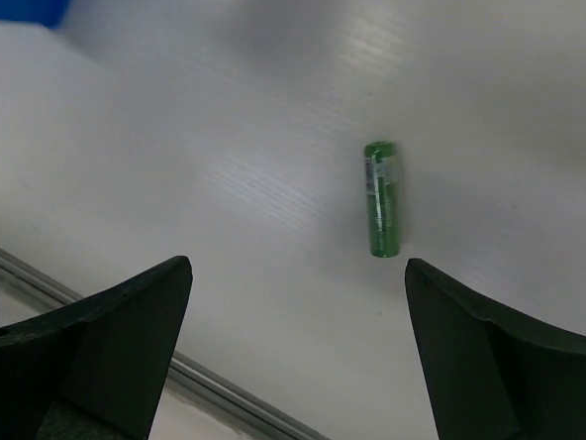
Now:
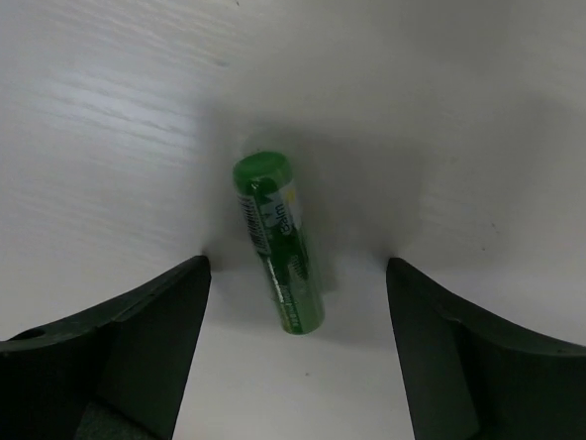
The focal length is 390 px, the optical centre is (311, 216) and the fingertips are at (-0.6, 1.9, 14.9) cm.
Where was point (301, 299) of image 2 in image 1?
[388, 229]
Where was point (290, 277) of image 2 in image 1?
[384, 212]
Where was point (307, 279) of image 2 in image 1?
[393, 218]
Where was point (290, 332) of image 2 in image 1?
[375, 255]
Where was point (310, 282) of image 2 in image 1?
[394, 221]
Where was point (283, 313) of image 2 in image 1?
[374, 238]
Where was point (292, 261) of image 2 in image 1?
[387, 203]
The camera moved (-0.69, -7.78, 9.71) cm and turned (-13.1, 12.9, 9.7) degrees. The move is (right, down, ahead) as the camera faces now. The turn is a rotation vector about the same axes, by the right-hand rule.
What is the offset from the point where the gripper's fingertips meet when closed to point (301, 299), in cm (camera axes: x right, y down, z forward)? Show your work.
In image 1: (388, 229)
Lens distortion: small
With the camera's turn undone = (388, 229) rotated by (13.1, -12.9, -9.7) degrees = (293, 134)
Disparity in y = 134 − 299 = -165 px
Pixels from centre = 134 − 216 = -82 px
Depth = (focal length × move down − pixels from centre × move ahead) ÷ disparity = (390 × (-7.78) − (-82) × 9.71) ÷ (-165) = (-3034.2 − (-796.22)) ÷ (-165) = -2237.98 ÷ (-165) = 13.6 cm
Right of the camera = (x − centre x) × depth ÷ focal length = (301 − 311) × 13.6 ÷ 390 = -0.3 cm
Down from the camera = (y − centre y) × depth ÷ focal length = (299 − 216) × 13.6 ÷ 390 = 2.9 cm
Offset = (right, down, depth) − fingertips = (-0.3, 2.9, 13.6) − (-0.6, 1.9, 14.9) = (0.3, 1.0, -1.3) cm
Between the fingers? yes
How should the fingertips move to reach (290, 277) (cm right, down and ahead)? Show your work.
In image 1: (384, 212)
Lens distortion: small
With the camera's turn undone = (384, 212) rotated by (13.1, -12.9, -9.7) degrees = (287, 117)
Disparity in y = 117 − 277 = -160 px
Pixels from centre = 117 − 216 = -99 px
Depth = (focal length × move down − pixels from centre × move ahead) ÷ disparity = (390 × (-7.78) − (-99) × 9.71) ÷ (-160) = (-3034.2 − (-961.29)) ÷ (-160) = -2072.91 ÷ (-160) = 13.0 cm
Right of the camera = (x − centre x) × depth ÷ focal length = (290 − 311) × 13.0 ÷ 390 = -0.7 cm
Down from the camera = (y − centre y) × depth ÷ focal length = (277 − 216) × 13.0 ÷ 390 = 2.0 cm
Offset = (right, down, depth) − fingertips = (-0.7, 2.0, 13.0) − (-0.6, 1.9, 14.9) = (-0.1, 0.1, -1.9) cm
Between the fingers? maybe
